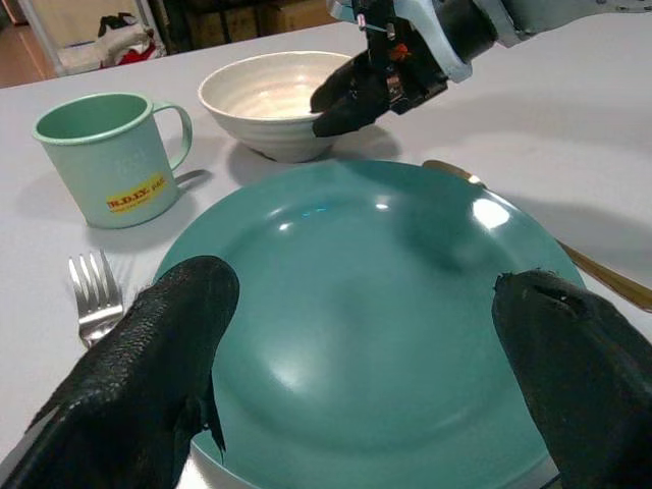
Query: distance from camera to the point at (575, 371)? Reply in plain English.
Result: It's 7.1 centimeters away.
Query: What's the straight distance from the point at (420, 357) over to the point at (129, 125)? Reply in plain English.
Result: 23.6 centimeters or so.
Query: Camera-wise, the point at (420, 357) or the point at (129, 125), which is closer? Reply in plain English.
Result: Going with the point at (420, 357).
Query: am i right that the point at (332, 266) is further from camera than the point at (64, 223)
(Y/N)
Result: N
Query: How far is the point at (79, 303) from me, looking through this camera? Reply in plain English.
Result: Close to 25.2 centimeters.
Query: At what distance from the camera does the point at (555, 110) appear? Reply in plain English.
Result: 42.9 centimeters or so.
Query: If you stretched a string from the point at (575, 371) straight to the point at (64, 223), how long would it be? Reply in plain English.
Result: They're about 36.1 centimeters apart.
